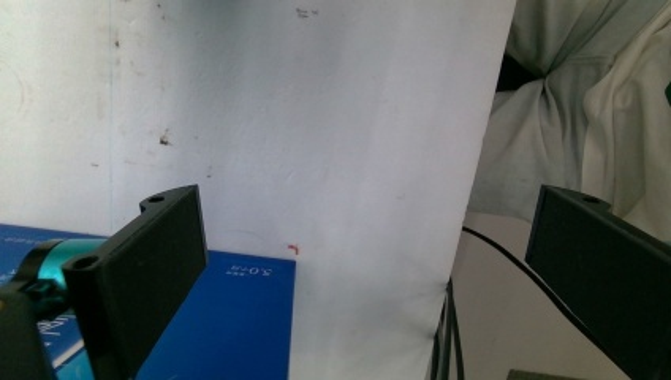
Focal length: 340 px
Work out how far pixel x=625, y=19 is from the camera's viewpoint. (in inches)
15 inches

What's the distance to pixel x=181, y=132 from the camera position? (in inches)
11 inches

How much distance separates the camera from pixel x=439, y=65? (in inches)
11 inches

